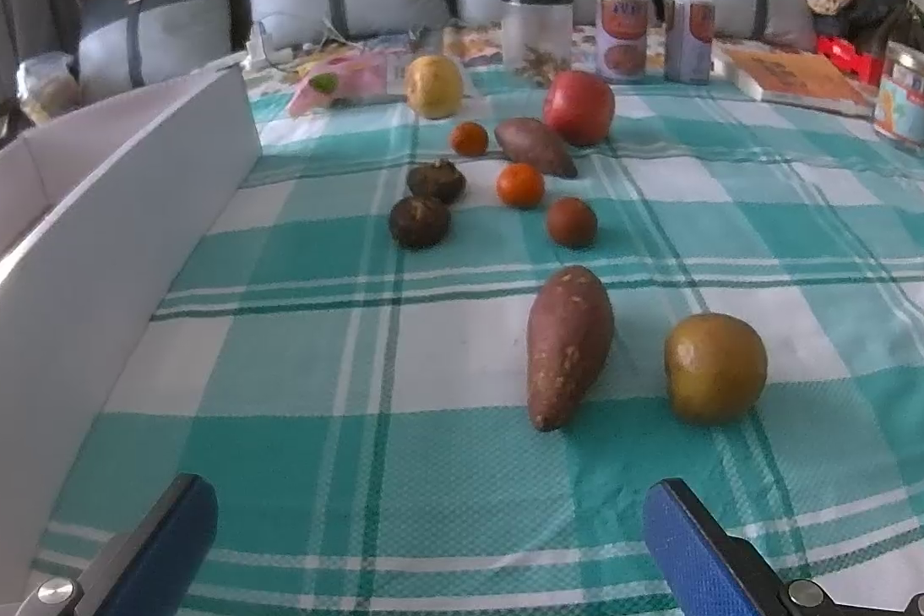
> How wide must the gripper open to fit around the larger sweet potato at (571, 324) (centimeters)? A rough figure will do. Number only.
4
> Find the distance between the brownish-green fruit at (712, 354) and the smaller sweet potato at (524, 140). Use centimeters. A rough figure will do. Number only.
25
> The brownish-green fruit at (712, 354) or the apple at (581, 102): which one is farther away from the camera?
apple
